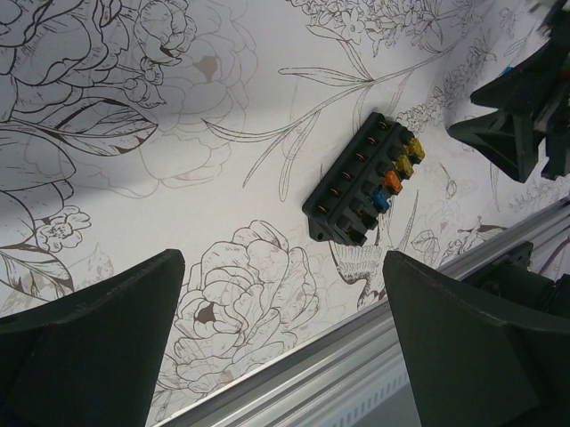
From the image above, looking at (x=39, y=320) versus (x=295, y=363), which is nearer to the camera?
(x=39, y=320)

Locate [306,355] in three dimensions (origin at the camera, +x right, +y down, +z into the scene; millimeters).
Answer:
(19, 127, 315)

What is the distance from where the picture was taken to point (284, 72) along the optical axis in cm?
21.0

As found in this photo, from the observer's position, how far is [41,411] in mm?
69

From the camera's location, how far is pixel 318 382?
1.110 feet

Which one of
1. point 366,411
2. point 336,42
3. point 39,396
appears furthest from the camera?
point 366,411

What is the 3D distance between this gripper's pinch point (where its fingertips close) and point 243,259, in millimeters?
91

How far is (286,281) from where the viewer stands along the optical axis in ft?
0.88

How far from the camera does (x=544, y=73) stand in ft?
0.79

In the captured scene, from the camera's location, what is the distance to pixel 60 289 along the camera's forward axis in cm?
17.5

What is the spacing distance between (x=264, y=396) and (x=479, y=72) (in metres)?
0.36

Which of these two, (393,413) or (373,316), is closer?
(373,316)

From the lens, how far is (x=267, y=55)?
0.20 m

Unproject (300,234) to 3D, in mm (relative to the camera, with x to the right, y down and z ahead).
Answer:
(11, 15, 261)

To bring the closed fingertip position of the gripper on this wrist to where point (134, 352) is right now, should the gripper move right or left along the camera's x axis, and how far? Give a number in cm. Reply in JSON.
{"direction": "left", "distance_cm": 3.9}

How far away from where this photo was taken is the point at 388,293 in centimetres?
14.4

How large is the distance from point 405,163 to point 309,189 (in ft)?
0.23

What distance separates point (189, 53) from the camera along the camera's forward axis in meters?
0.17

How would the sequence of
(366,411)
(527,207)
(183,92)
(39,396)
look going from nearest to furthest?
(39,396)
(183,92)
(366,411)
(527,207)

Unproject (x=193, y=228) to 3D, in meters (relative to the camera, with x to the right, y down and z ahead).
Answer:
(-0.055, 0.008, 0.208)

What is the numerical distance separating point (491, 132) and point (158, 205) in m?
0.26

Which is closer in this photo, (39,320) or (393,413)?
(39,320)

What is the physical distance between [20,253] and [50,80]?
8.0 cm

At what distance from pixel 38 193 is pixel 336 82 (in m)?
0.18

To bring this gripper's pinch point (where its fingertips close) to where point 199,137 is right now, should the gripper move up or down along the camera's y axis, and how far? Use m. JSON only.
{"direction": "up", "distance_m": 0.061}

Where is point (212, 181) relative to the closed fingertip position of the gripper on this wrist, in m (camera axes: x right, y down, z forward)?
(-0.037, -0.038, 0.056)

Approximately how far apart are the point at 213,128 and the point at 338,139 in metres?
0.10
